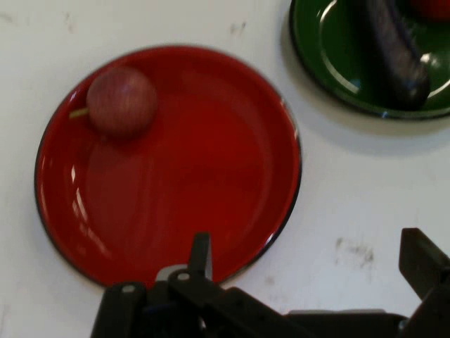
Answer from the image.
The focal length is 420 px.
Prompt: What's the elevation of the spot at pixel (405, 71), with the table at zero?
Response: ~4.0 centimeters.

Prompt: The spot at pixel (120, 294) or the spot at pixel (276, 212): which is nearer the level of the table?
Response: The spot at pixel (276, 212).

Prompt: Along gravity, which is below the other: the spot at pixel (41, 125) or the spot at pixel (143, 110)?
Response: The spot at pixel (41, 125).

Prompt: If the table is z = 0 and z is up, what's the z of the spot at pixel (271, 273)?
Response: ~0.0 centimeters.

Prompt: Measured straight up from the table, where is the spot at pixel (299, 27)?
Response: ~2.8 centimeters.

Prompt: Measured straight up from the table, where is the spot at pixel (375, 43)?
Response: ~3.4 centimeters.

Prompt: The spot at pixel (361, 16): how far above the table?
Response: ~2.2 centimeters.

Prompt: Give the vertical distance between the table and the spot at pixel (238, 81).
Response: ~2.3 centimeters.

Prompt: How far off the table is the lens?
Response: ~39.6 centimeters.

